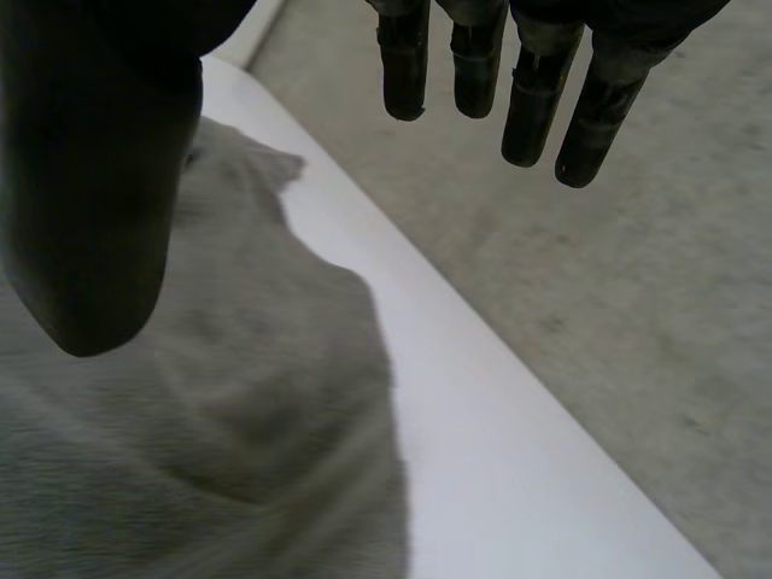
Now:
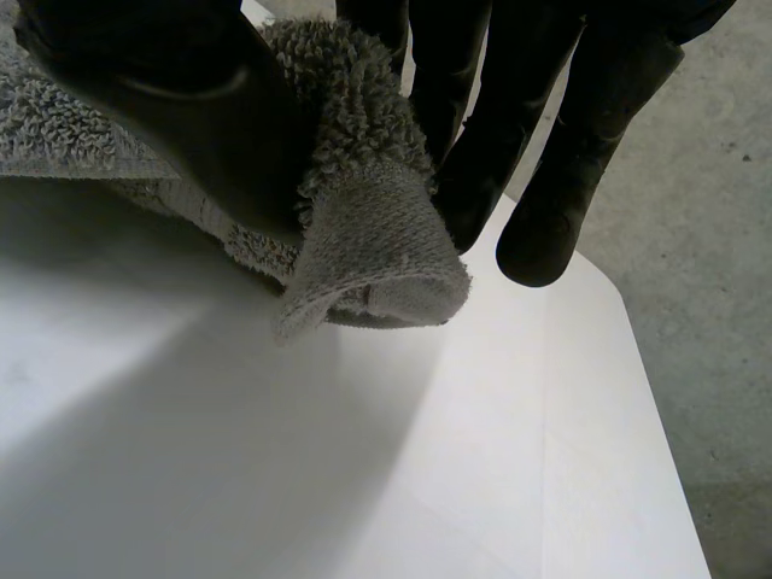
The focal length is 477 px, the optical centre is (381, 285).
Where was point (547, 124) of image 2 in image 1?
[702, 440]
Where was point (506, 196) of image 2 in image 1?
[647, 499]
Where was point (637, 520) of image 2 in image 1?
out of view
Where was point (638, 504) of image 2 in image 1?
out of view
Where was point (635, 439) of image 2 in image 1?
out of view
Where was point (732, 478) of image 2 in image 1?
out of view
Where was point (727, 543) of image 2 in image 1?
out of view
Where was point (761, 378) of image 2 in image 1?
out of view
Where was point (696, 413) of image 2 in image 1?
out of view
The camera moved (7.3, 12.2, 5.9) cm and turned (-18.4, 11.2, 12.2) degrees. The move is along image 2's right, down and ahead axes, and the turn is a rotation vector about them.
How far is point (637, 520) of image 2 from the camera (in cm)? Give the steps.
In image 1: out of view, so can't triangulate
Depth by eye ~ 27.5 cm
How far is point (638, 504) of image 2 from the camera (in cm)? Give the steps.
In image 1: out of view, so can't triangulate
Depth by eye ~ 28.7 cm
